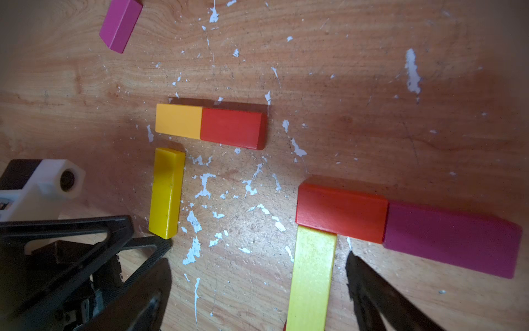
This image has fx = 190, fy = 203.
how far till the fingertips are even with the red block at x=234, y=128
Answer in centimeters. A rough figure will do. 9 cm.
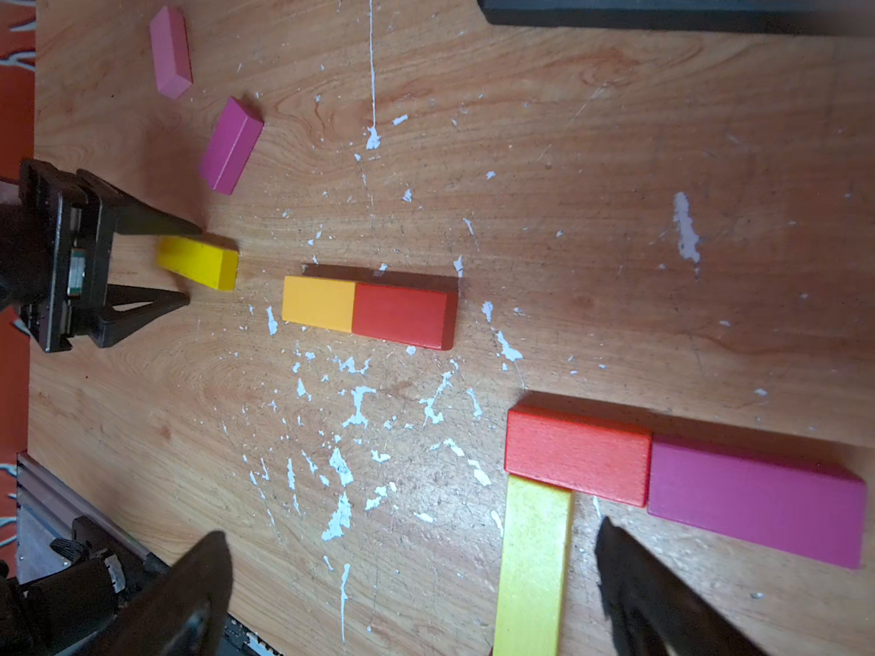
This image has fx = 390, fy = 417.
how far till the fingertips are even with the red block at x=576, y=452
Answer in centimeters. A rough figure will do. 7 cm.
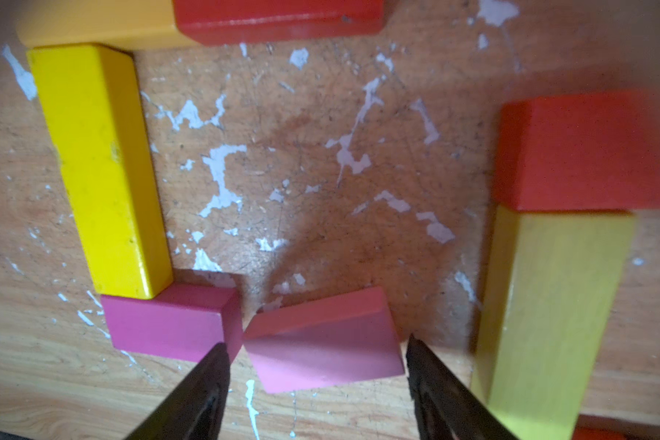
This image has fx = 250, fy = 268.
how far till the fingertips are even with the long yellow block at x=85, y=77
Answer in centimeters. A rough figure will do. 3 cm.
